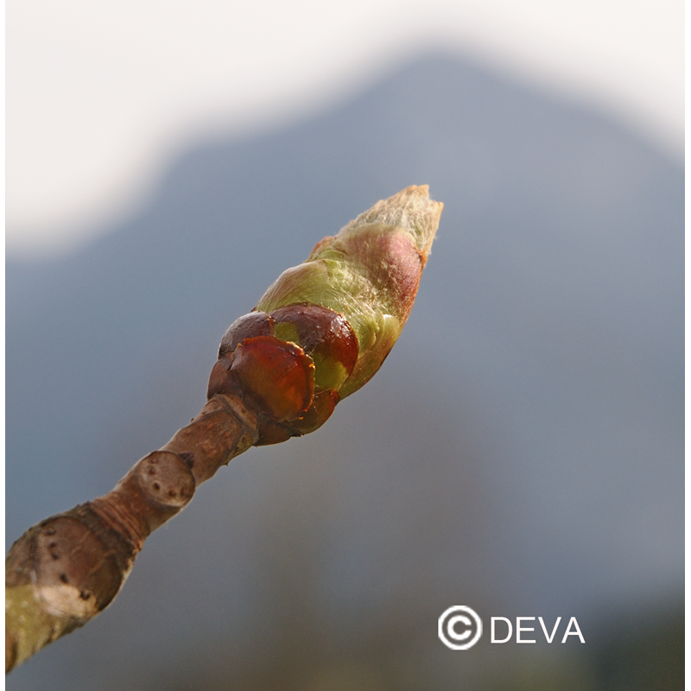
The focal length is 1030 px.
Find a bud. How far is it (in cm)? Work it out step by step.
Position in the image: (329, 320)
Opposite edges: (254, 408), (430, 200)
Size in pixels = sqrt((430 - 254)^2 + (408 - 200)^2) = 272 px
Actual size ≈ 2.8 cm
Distance = focal length * actual size / size in pixels = 1030 * 2.8 / 272 = 10.6 cm
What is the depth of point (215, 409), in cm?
9.9
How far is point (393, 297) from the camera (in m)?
0.110
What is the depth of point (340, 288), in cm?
10.7
